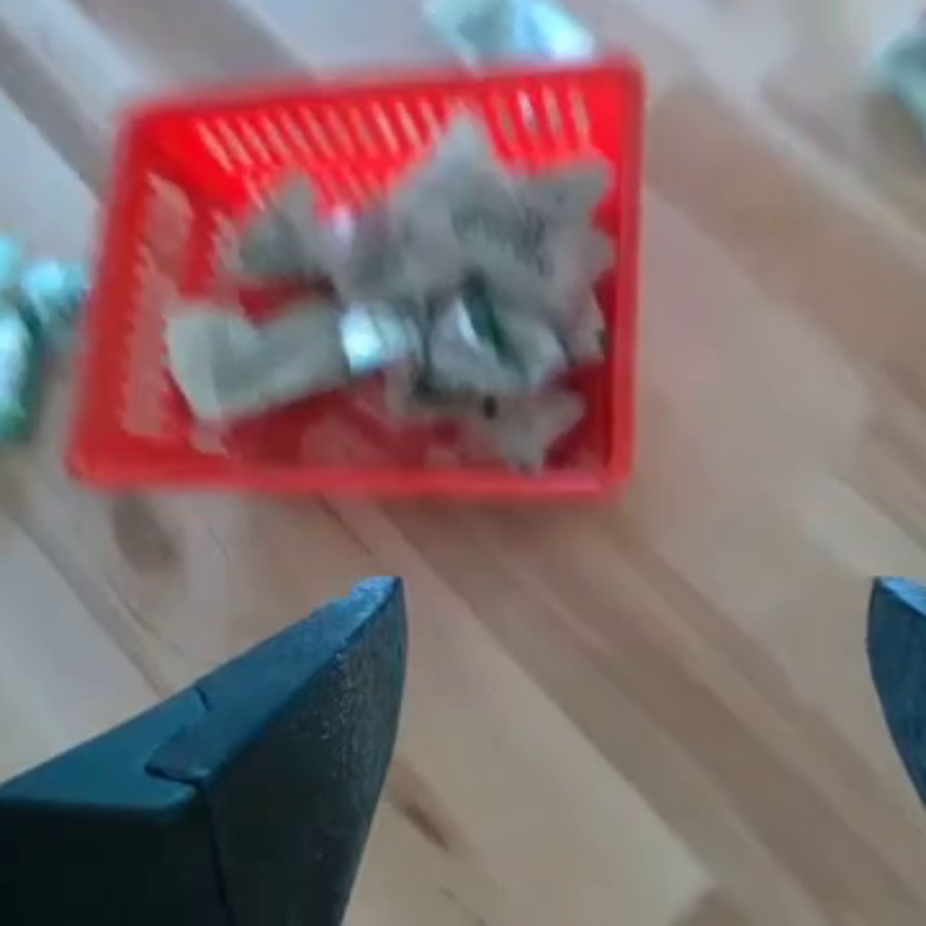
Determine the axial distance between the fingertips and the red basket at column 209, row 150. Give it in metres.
0.174 m
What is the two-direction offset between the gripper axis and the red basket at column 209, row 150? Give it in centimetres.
12.0 cm to the left and 5.7 cm up
